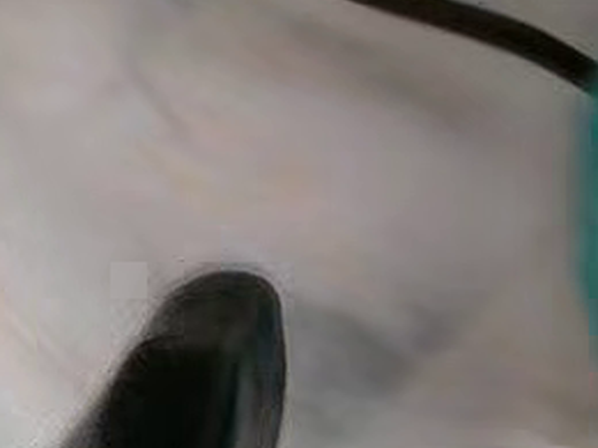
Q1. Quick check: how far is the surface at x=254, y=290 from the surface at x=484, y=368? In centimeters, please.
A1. 55.3 centimetres

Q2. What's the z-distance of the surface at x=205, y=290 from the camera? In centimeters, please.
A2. 9.0 centimetres

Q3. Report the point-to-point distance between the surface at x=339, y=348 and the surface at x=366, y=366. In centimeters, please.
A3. 2.3 centimetres

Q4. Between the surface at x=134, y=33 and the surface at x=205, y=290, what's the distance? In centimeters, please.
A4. 69.9 centimetres

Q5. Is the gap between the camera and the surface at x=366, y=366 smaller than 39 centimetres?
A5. no

